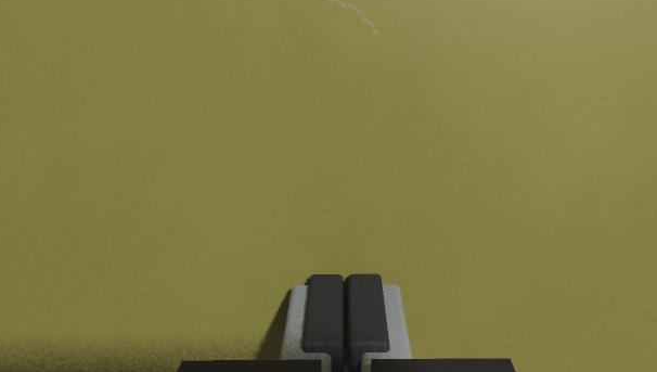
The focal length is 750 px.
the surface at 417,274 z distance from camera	5.1 in
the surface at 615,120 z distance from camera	4.8 in
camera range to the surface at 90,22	4.8 in
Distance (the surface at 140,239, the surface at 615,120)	3.2 in
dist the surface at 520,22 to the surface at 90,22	2.7 in
